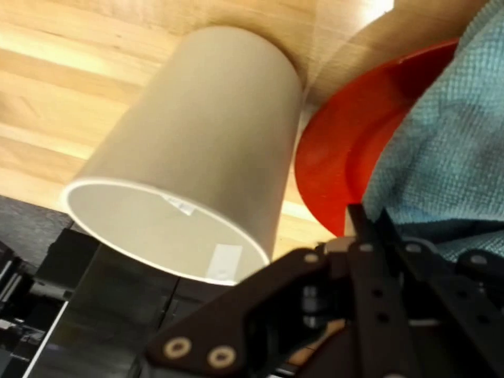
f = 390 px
Query: Poking the tall white cup at column 174, row 192 so it moves toward the image's vertical centre line: left or right side?
(a) right (b) left
Result: b
Query: Which half, bottom or top, does the red plate at column 351, row 127 occupy after the frame is given a three-quarter turn anticlockwise?
(a) top (b) bottom
Result: b
